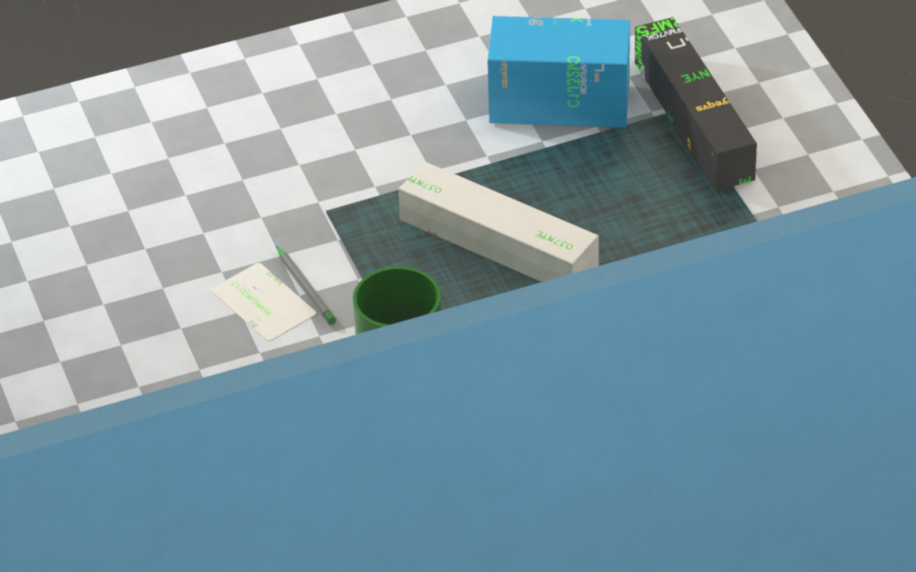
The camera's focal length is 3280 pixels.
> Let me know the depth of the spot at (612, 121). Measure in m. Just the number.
3.0
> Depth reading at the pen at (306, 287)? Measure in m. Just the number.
2.9
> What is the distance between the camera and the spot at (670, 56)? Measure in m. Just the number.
3.0
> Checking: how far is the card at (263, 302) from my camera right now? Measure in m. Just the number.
2.9
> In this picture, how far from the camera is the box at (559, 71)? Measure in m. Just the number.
3.0
